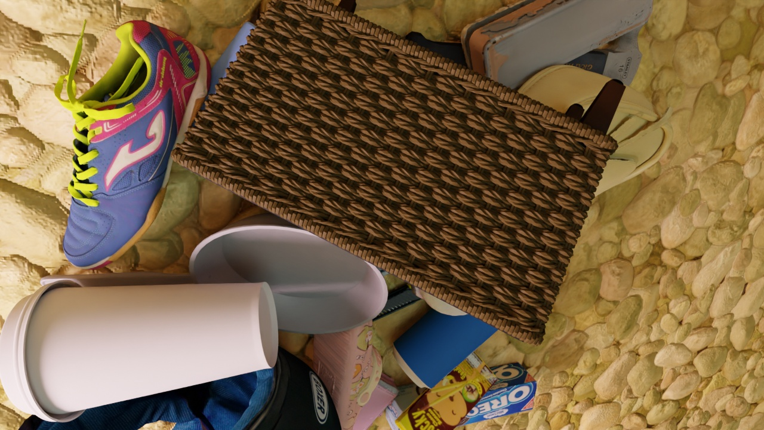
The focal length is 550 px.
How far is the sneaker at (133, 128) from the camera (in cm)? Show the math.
Edge pixels: (165, 28), (71, 264)
Real size parallel to the image plane ~ 23.2 cm
Size in pixels = sqrt((165 - 71)**2 + (264 - 28)**2) = 254 px
Distance from the camera = focal length * real size / size in pixels = 550 * 23.2 / 254 = 50.2 cm
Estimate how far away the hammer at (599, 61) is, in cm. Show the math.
Edge pixels: (405, 37), (638, 34)
Real size parallel to the image plane ~ 27.3 cm
Size in pixels = sqrt((638 - 405)**2 + (37 - 34)**2) = 233 px
Distance from the camera = focal length * real size / size in pixels = 550 * 27.3 / 233 = 64.4 cm
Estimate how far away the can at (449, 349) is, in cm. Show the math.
Edge pixels: (412, 381), (481, 320)
Real size parallel to the image plane ~ 12.4 cm
Size in pixels = sqrt((481 - 412)**2 + (381 - 320)**2) = 92 px
Distance from the camera = focal length * real size / size in pixels = 550 * 12.4 / 92 = 74.1 cm
